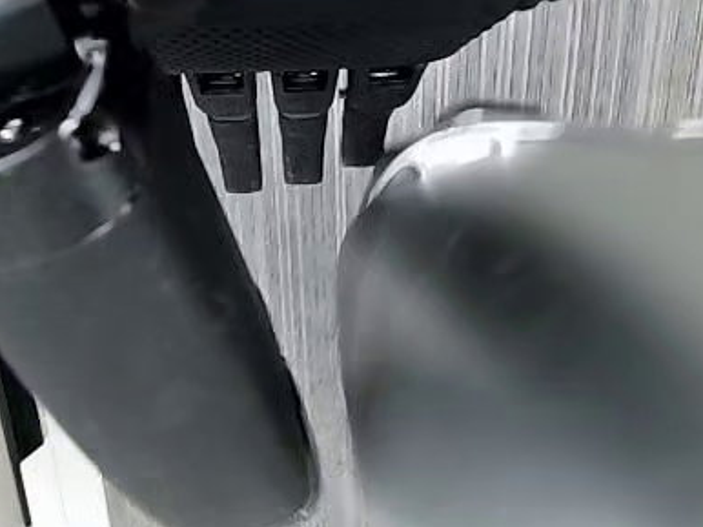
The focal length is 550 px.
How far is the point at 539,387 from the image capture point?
113mm

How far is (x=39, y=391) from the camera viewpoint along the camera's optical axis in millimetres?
67

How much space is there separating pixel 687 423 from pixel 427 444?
0.156 ft

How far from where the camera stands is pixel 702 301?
0.470ft

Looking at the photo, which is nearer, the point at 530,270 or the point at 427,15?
the point at 427,15

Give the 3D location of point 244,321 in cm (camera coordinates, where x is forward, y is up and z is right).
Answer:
(7.9, -0.8, -1.6)

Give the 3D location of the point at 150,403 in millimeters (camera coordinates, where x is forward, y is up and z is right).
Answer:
(72, -19, -27)

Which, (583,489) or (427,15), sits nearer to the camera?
(427,15)

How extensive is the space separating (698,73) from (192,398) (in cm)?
59.6

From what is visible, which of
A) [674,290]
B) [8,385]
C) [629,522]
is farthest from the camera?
[8,385]

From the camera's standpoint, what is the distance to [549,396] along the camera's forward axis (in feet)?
0.362

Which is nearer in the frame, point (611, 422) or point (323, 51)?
point (323, 51)

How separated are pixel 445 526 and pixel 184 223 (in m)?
0.079

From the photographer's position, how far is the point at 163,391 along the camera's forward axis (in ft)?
0.235

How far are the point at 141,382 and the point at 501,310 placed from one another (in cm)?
9.9

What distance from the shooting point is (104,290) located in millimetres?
59

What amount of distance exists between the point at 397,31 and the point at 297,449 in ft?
0.227

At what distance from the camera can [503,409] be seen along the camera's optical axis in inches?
4.43

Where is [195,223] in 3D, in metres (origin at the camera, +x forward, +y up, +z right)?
(0.068, 0.005, -0.020)

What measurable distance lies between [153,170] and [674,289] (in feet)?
0.439

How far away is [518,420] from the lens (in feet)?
0.357

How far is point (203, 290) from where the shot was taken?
7.0 centimetres

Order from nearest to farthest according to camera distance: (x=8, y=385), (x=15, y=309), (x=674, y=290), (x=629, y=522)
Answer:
(x=15, y=309)
(x=629, y=522)
(x=674, y=290)
(x=8, y=385)
